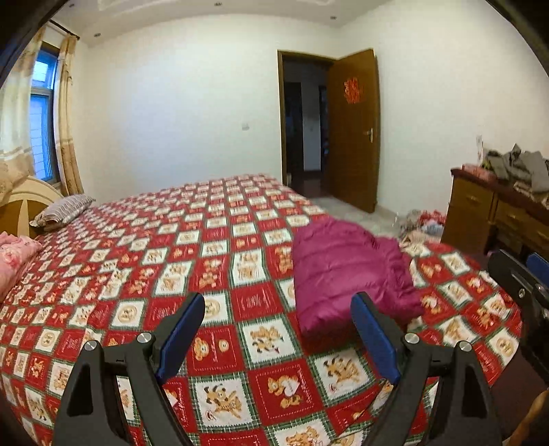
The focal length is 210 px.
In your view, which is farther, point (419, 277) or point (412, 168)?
point (412, 168)

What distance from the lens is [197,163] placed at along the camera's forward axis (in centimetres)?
213.6

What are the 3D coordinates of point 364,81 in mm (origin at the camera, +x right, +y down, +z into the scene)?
(1052, -1875, 1890)

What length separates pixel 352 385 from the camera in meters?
0.230

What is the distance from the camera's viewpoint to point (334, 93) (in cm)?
246.3

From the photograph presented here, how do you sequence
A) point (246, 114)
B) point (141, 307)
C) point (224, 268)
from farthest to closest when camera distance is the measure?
point (246, 114)
point (224, 268)
point (141, 307)

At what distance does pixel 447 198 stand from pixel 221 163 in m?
2.356

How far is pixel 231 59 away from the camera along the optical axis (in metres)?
1.725

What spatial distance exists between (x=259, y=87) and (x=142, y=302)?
2.455 metres

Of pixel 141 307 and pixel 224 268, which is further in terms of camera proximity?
pixel 224 268

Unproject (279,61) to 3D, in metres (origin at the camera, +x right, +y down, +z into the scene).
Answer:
(0.023, -2.079, 1.873)

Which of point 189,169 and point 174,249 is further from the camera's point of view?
point 189,169

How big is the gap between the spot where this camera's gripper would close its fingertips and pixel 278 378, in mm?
202

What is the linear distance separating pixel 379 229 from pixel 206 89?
2.397 metres

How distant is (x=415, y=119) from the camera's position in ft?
4.999

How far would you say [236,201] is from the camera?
0.961m

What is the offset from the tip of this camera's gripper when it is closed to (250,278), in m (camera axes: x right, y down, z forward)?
(-0.059, 0.057, 0.329)

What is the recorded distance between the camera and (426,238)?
4.647 feet

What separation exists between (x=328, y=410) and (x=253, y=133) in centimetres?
248.7

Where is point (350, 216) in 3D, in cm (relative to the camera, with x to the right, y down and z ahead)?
(85.1, -23.0, 234.1)

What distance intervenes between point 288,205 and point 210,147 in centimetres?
168.0

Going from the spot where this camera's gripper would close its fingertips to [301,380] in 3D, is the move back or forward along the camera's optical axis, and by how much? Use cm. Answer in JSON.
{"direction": "forward", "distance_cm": 11.5}

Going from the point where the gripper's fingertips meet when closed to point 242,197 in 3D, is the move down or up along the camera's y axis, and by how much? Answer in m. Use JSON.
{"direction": "up", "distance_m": 0.229}

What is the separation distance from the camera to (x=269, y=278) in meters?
0.462

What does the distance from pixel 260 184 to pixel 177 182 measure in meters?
1.358

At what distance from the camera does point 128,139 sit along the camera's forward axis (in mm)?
1708

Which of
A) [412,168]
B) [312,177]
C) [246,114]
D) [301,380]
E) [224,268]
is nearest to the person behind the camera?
[301,380]
